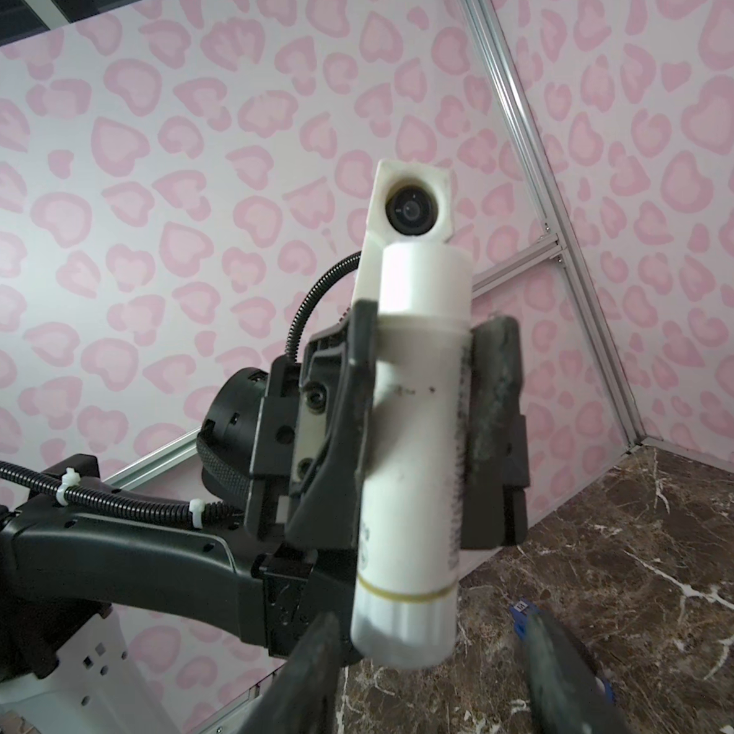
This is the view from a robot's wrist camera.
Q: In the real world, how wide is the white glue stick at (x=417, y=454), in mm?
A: around 22 millimeters
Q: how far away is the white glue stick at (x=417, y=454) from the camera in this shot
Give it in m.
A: around 0.089 meters
